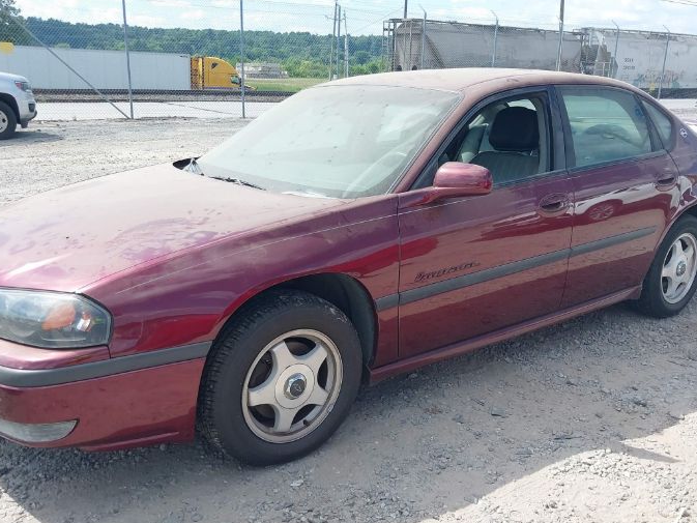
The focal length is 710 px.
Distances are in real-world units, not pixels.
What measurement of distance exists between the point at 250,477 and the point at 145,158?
8.30m

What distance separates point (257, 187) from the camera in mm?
3359

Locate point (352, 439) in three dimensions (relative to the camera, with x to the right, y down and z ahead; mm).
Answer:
(19, 801, 3158)

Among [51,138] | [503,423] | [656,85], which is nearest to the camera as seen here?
[503,423]

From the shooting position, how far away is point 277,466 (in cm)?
290

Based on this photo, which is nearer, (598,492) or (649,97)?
(598,492)

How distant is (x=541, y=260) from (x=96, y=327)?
2.29 m

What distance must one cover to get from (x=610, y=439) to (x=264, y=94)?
81.4 feet

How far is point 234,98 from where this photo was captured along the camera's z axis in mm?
25524

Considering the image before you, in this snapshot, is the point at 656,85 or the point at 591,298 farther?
the point at 656,85

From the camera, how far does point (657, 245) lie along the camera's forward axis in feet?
14.6

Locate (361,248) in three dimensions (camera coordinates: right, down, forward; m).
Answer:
(0.06, -0.06, 2.97)

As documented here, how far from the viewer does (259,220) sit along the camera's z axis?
113 inches

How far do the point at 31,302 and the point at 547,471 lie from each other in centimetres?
213

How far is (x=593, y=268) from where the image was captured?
4039mm

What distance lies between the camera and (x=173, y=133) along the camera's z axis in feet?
46.0

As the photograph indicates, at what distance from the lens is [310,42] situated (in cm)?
1977

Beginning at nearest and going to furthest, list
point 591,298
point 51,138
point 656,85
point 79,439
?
point 79,439 → point 591,298 → point 51,138 → point 656,85

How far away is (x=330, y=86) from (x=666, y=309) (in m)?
2.62

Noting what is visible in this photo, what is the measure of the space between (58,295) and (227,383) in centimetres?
68

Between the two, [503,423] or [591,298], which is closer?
[503,423]

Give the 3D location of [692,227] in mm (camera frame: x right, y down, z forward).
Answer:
(2270, -225, 4677)

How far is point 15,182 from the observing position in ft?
27.6
